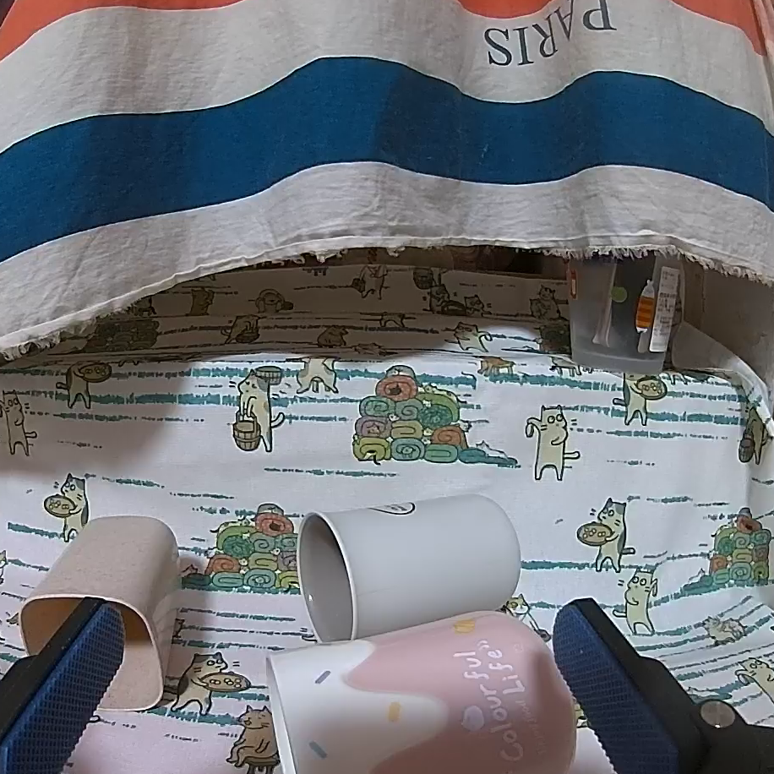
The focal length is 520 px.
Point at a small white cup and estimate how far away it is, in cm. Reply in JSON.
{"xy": [379, 569], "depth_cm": 24.2}
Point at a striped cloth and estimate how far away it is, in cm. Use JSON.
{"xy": [13, 111], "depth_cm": 19.4}
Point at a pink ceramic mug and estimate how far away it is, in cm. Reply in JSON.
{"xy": [422, 737], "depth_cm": 12.4}
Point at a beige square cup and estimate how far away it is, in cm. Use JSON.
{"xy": [126, 561], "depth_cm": 23.8}
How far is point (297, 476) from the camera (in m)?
0.337
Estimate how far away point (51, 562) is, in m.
0.341
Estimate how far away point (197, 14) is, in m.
0.226
